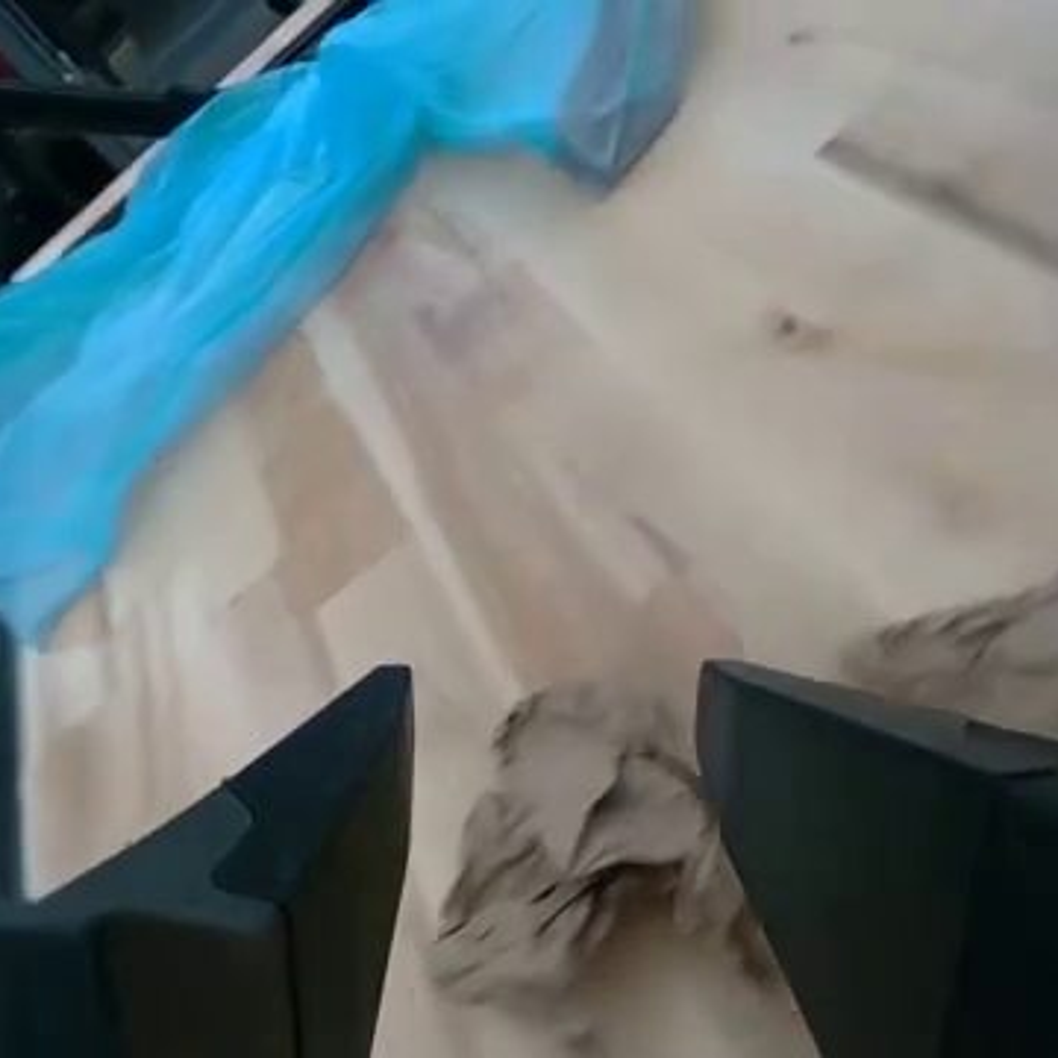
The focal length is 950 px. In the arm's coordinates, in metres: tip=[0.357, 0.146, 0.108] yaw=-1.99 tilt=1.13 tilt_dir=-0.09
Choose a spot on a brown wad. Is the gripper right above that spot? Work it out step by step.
Brown wad: at (595, 839)
Where the gripper would land: (860, 936)
Offset right in the picture ≈ -0.040 m
Offset up in the picture ≈ 0.018 m
Picture right, in the arm's axes = (cos(yaw), sin(yaw)) = (cos(-1.99), sin(-1.99)) = (-0.407, -0.913)
Picture up, in the arm's axes = (-sin(yaw), cos(yaw)) = (0.913, -0.407)
Move = offset right × picture right + offset up × picture up = -0.040 × (-0.407, -0.913) + 0.018 × (0.913, -0.407) = (0.033, 0.029) m
Target = tip + move = (0.357, 0.146) + (0.033, 0.029) = (0.390, 0.175) m
Length of the move = √(0.033² + 0.029²) = 0.044 m
Lined up (within 0.02 m)? 0.044 ≥ 0.02, so no
